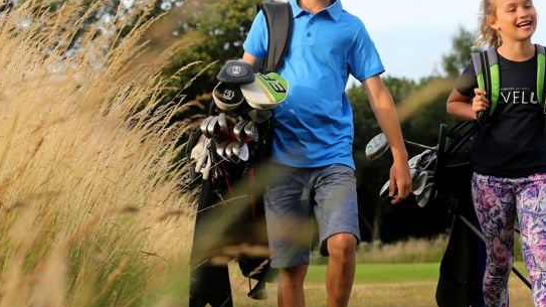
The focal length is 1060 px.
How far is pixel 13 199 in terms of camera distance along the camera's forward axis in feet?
14.1

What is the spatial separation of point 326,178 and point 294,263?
47cm

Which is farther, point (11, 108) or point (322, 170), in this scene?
point (322, 170)

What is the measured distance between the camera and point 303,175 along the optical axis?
18.0ft

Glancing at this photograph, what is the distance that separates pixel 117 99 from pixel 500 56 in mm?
2181

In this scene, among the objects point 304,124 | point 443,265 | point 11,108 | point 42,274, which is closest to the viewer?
point 42,274

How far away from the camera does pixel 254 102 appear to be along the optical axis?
5093 millimetres

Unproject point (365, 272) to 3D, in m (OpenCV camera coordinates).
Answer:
(2.01, 2.57, 22.97)

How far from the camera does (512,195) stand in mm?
5862

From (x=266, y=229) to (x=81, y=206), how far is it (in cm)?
111

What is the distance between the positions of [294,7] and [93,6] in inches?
42.0

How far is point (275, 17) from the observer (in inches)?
221

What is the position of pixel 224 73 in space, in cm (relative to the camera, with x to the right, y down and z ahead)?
(-23, -38, 509)

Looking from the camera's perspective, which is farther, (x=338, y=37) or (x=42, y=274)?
(x=338, y=37)

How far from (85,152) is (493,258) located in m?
2.50

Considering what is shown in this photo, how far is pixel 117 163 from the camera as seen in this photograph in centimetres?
562

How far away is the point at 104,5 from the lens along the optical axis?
5.81 meters

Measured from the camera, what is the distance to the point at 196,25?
21.2 feet

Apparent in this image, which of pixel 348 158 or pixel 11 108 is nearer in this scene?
pixel 11 108

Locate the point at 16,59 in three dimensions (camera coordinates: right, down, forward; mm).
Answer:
(-1285, -469, 5343)

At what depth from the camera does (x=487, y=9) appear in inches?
245

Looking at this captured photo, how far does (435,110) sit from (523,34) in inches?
1303

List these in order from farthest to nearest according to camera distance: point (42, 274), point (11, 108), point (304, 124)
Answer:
point (304, 124)
point (11, 108)
point (42, 274)
